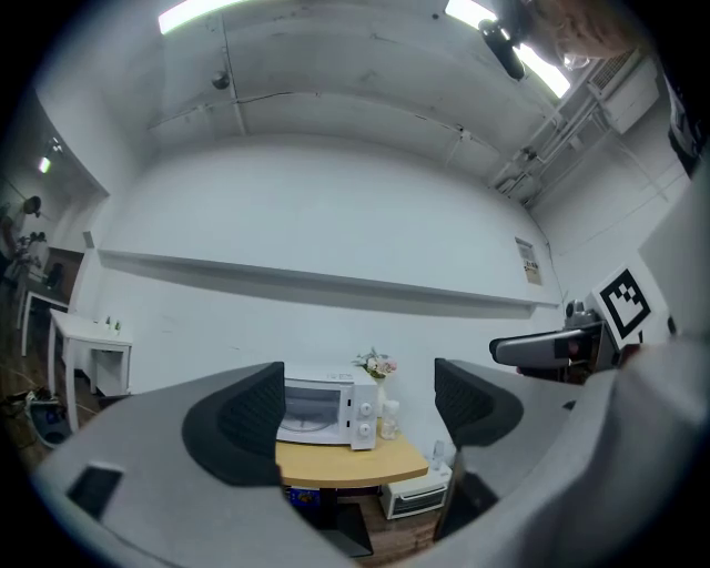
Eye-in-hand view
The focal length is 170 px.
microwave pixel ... (321, 409)
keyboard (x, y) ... can't see any keyboard
